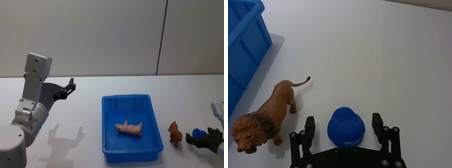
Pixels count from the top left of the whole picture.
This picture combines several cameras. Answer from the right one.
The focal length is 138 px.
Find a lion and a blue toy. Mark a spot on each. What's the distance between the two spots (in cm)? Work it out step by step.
Lion: pixel (273, 112), depth ~ 14.3 cm
Blue toy: pixel (346, 130), depth ~ 15.0 cm
Difference across the image ~ 7.9 cm
Depth difference = 15.0 - 14.3 = 0.7 cm
Total distance = sqrt(difference across the image**2 + depth difference**2) = sqrt(7.9**2 + 0.7**2) = 7.9 cm
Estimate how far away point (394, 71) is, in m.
0.25
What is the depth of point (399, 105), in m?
0.21
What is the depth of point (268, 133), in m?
0.13
